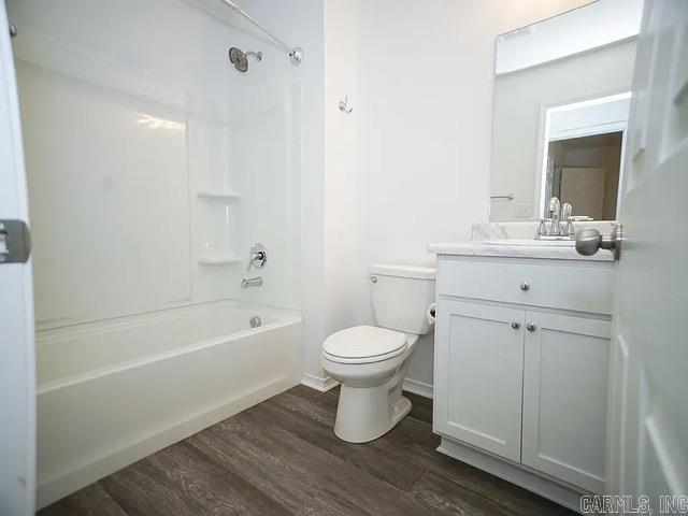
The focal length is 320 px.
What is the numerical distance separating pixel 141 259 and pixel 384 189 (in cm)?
161

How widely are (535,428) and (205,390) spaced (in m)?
1.43

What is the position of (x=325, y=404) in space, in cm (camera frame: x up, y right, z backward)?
(-84, -11, -181)

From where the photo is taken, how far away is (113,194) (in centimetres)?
187

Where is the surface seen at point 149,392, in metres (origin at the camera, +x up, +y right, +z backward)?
(-0.58, -0.84, -1.37)

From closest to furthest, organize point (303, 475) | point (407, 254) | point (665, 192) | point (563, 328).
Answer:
point (665, 192) < point (563, 328) < point (303, 475) < point (407, 254)

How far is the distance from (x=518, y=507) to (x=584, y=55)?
1.87m

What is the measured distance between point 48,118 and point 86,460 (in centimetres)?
164

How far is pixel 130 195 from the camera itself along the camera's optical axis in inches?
76.0

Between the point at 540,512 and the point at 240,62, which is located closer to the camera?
the point at 540,512

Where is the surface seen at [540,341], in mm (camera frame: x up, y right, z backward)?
(-283, 666, -1073)

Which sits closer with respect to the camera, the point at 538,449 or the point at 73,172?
the point at 538,449

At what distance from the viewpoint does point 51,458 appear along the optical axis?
1128 mm

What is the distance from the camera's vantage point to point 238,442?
146cm

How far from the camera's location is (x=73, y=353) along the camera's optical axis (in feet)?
5.58

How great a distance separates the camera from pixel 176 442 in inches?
57.4

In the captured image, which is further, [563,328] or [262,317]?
[262,317]

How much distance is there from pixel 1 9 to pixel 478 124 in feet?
6.03

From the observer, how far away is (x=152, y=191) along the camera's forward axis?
79.7 inches

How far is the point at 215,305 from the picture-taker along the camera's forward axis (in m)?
2.37

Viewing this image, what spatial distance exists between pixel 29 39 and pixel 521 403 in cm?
272

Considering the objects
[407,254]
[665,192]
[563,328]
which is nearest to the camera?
[665,192]

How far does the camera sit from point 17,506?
83cm
